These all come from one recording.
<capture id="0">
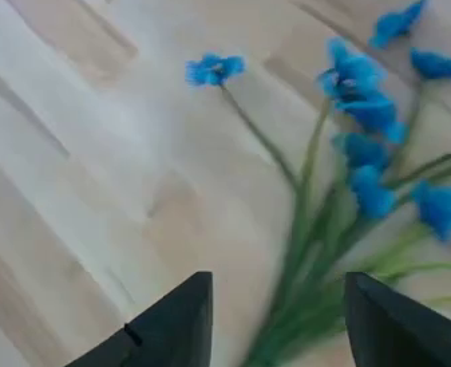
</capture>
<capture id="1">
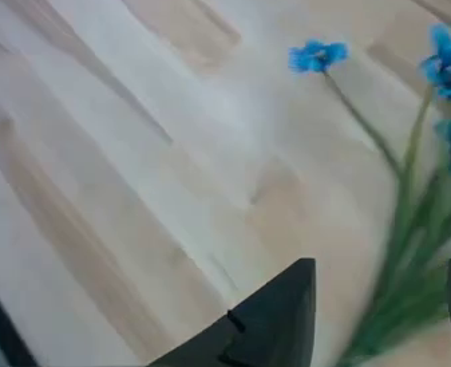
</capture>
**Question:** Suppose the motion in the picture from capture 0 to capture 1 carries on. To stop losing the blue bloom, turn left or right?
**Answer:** right

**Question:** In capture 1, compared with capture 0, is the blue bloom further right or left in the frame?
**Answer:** right

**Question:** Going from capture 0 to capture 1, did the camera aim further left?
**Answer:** yes

